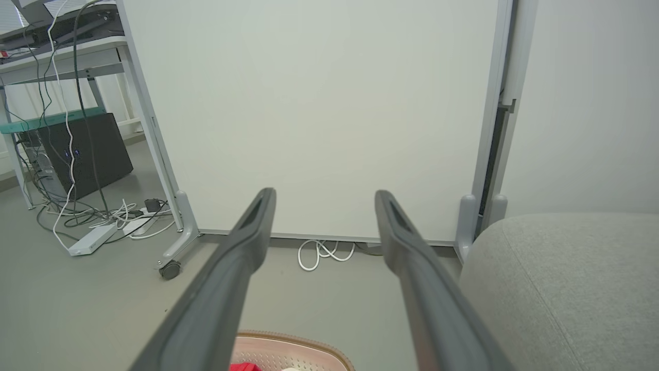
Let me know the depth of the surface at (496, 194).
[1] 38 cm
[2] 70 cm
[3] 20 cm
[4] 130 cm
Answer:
[2] 70 cm
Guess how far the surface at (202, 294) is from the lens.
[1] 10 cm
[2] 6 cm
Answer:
[2] 6 cm
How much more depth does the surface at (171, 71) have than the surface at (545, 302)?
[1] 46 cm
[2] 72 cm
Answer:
[1] 46 cm
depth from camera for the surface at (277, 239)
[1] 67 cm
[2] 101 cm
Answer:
[2] 101 cm
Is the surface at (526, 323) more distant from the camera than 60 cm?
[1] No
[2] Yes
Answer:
[1] No
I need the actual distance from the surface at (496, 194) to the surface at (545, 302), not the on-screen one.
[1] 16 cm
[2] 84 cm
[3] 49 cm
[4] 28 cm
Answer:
[3] 49 cm
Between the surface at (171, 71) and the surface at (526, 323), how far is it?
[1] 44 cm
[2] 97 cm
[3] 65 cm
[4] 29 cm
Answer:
[2] 97 cm
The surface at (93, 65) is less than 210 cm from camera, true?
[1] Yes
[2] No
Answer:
[1] Yes
